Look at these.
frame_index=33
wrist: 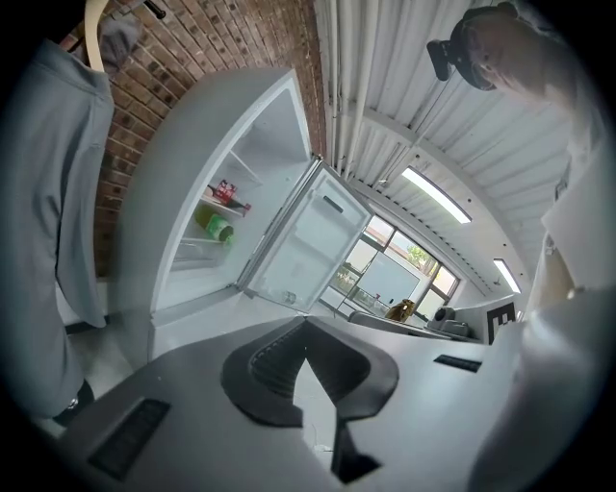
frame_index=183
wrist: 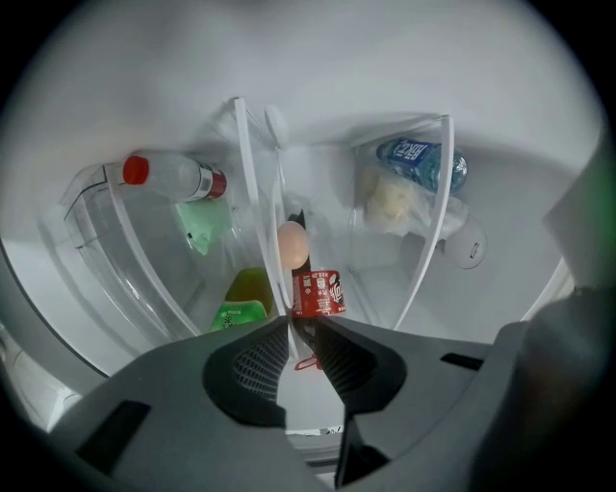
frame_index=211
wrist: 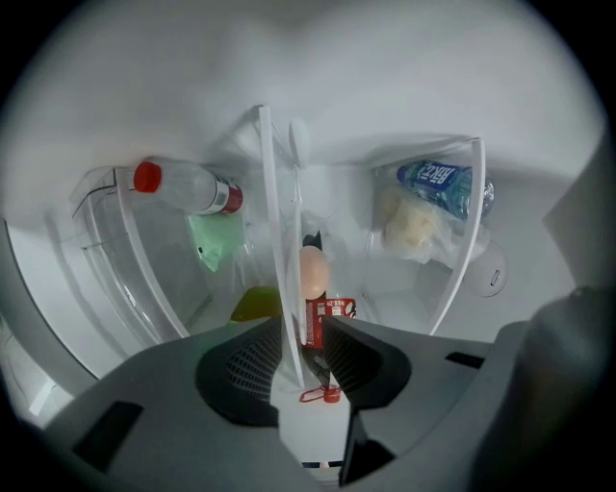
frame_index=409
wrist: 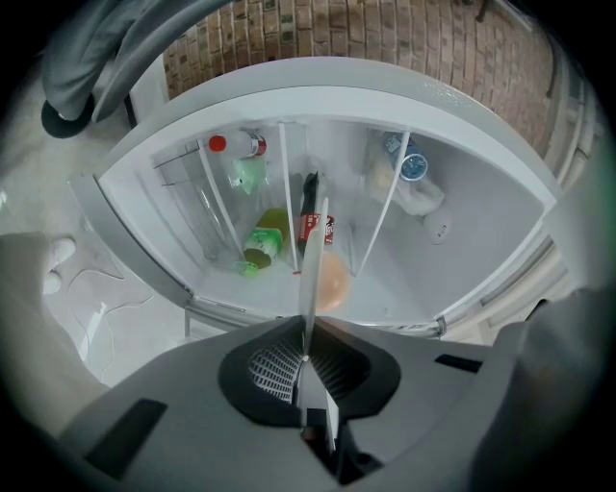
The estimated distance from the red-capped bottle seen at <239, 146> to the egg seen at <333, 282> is 365 millimeters.
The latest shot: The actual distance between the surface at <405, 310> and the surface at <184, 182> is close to 715 millimeters.
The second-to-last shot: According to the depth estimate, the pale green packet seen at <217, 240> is 234 millimeters from the camera.
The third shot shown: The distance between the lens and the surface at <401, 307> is 387 millimeters.
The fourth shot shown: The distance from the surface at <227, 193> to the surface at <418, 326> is 817 millimeters.
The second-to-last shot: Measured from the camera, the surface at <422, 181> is 180 millimeters away.
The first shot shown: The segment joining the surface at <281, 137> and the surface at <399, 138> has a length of 1680 millimeters.
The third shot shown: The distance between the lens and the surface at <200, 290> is 379 millimeters.
